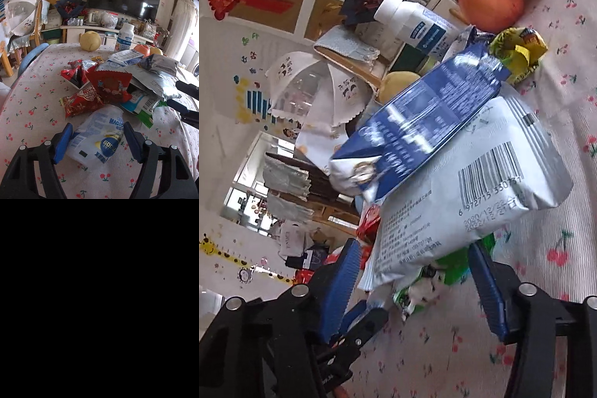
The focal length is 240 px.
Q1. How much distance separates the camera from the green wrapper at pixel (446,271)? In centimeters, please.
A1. Around 15.0 cm

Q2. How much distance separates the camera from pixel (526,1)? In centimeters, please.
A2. Around 16.8 cm

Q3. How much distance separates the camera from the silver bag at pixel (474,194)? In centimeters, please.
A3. Around 10.3 cm

